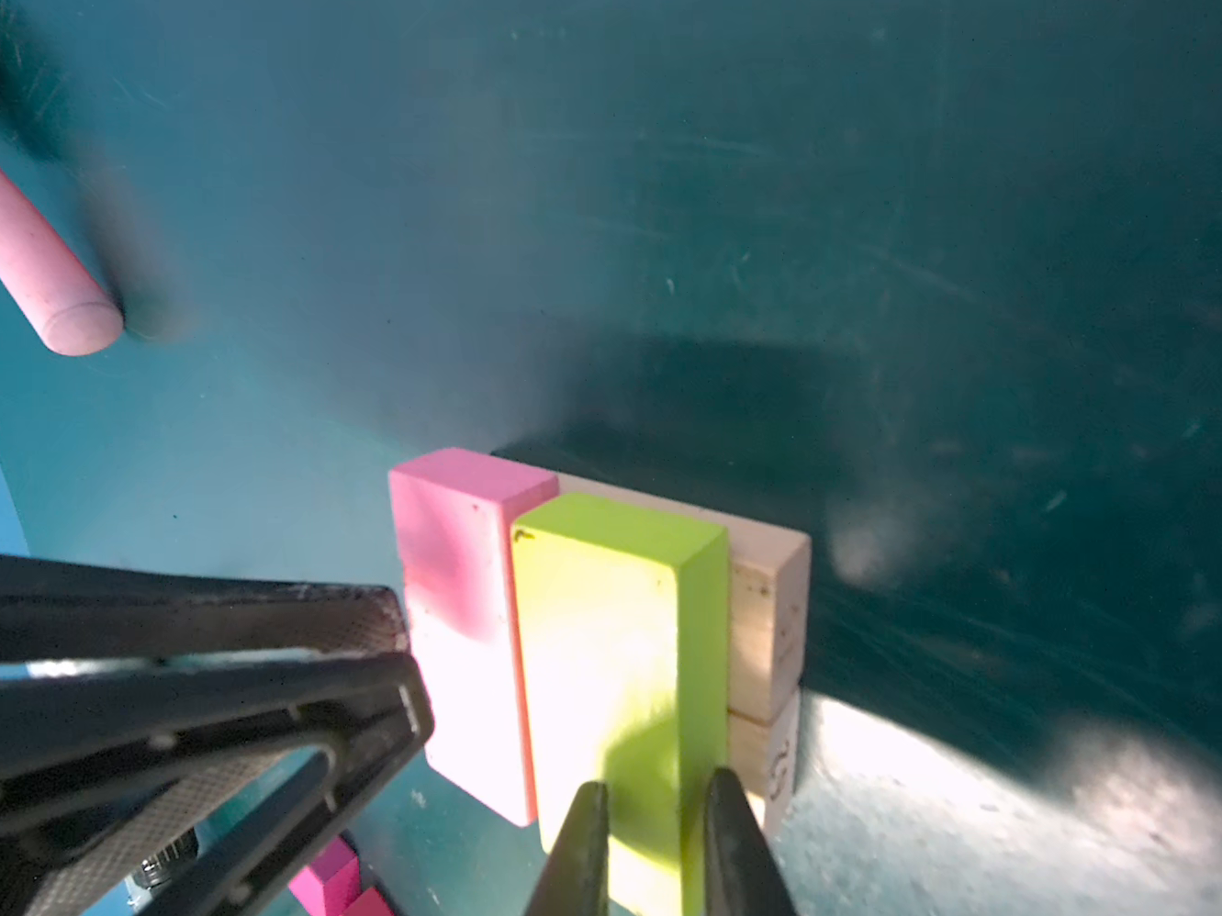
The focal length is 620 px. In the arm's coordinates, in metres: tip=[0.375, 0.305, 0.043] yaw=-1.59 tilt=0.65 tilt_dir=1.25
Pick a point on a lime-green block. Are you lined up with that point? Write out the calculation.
Lime-green block: at (619, 573)
Where the gripper would land, going straight down: (632, 811)
Error right in the picture: about 0.000 m
Error up in the picture: about 0.038 m
Picture right, in the arm's axes = (cos(yaw), sin(yaw)) = (cos(-1.59), sin(-1.59)) = (-0.019, -1.000)
Picture up, in the arm's axes = (-sin(yaw), cos(yaw)) = (1.000, -0.019)
Move = error right * picture right + error up * picture up = 0.000 * (-0.019, -1.000) + 0.038 * (1.000, -0.019) = (0.038, -0.001) m
New position = tip + move = (0.375, 0.305) + (0.038, -0.001) = (0.413, 0.304) m
Length of the move = sqrt(0.038^2 + (-0.001)^2) = 0.038 m
Lined up (within 0.02 m)? 0.038 >= 0.02, so no
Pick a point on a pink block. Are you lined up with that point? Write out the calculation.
Pink block: at (325, 886)
Where the gripper would land, going straight down: (632, 811)
Error right in the picture: about -0.155 m
Error up in the picture: about -0.134 m
Picture right, in the arm's axes = (cos(yaw), sin(yaw)) = (cos(-1.59), sin(-1.59)) = (-0.019, -1.000)
Picture up, in the arm's axes = (-sin(yaw), cos(yaw)) = (1.000, -0.019)
Move = error right * picture right + error up * picture up = -0.155 * (-0.019, -1.000) + (-0.134) * (1.000, -0.019) = (-0.131, 0.158) m
New position = tip + move = (0.375, 0.305) + (-0.131, 0.158) = (0.244, 0.463) m
Length of the move = sqrt((-0.131)^2 + 0.158^2) = 0.205 m
Lined up (within 0.02 m)? 0.205 >= 0.02, so no
